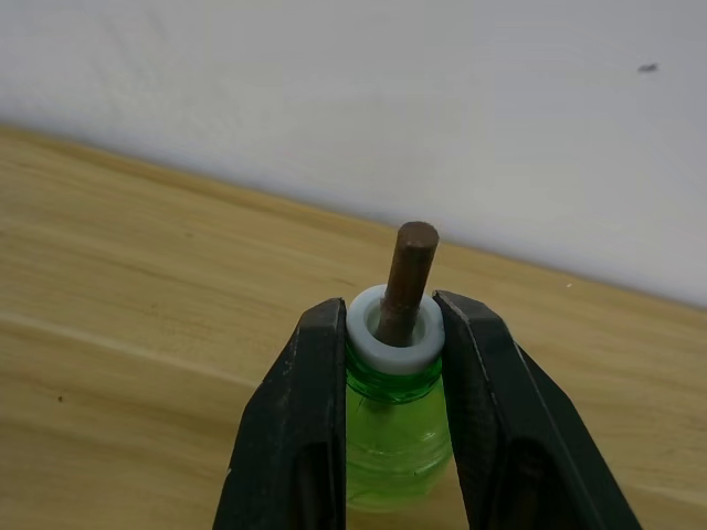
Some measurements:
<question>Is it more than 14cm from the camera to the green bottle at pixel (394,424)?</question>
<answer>No</answer>
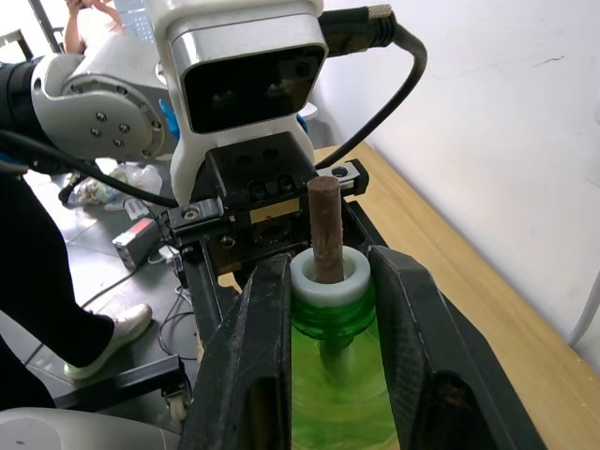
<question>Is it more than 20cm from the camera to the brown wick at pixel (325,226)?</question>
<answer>No</answer>
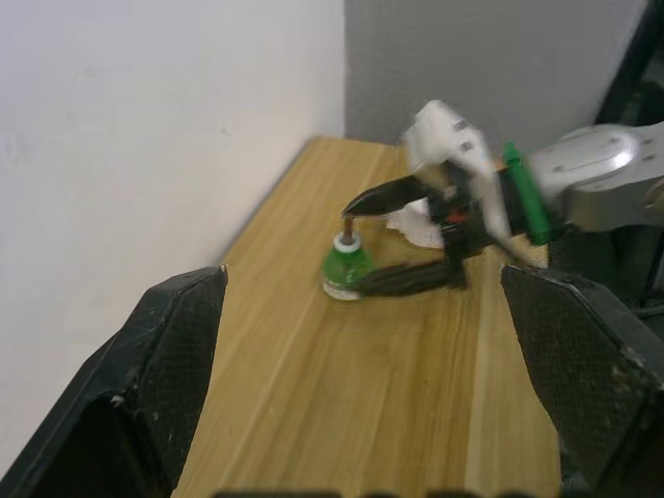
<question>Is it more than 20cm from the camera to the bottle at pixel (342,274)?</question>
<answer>Yes</answer>
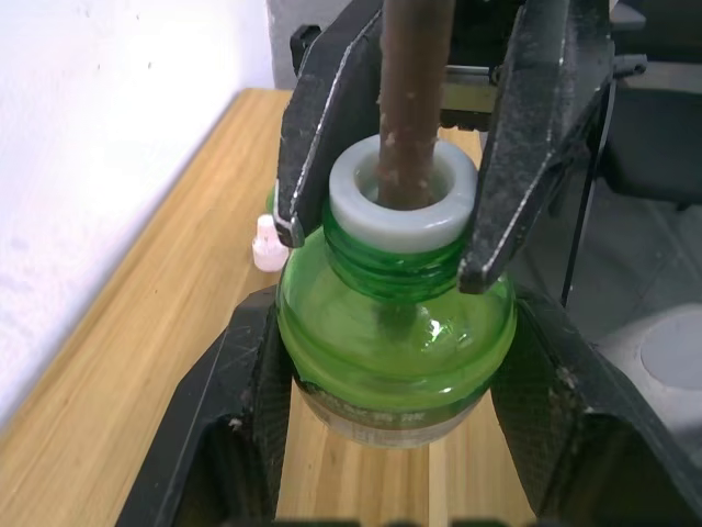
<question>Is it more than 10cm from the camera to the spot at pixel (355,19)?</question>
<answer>No</answer>
